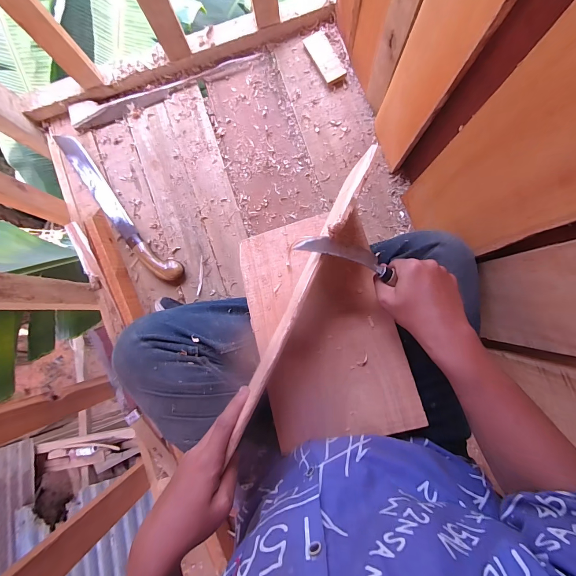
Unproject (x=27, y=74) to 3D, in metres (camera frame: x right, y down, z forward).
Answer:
(-0.987, -0.809, 1.146)

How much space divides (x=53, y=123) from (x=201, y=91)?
1.147 feet

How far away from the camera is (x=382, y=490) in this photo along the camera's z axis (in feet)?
1.058

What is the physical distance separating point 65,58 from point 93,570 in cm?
86.9

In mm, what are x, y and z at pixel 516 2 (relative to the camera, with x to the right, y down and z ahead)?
(217, -272, 288)

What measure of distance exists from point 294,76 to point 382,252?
1.565ft

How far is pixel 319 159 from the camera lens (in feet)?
2.155

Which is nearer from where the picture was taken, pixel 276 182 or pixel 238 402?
pixel 238 402

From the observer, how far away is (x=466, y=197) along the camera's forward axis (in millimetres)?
436

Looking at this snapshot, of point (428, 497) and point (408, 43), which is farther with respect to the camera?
point (408, 43)

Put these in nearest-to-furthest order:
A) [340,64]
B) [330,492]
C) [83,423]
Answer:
[330,492] → [340,64] → [83,423]

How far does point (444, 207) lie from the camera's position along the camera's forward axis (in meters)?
0.492

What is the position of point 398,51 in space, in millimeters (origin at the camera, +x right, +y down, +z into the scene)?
(176, -377, 483)

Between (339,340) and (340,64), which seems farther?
(340,64)

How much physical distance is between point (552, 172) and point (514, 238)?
9.4 centimetres

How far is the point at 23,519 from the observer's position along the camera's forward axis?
150.0 centimetres

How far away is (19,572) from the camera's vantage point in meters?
0.381

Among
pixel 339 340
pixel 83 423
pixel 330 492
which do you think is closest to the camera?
pixel 330 492

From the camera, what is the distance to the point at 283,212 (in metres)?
0.662

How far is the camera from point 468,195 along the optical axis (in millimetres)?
432

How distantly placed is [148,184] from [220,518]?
25.62 inches

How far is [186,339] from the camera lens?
424 mm

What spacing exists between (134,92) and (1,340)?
2.193 feet
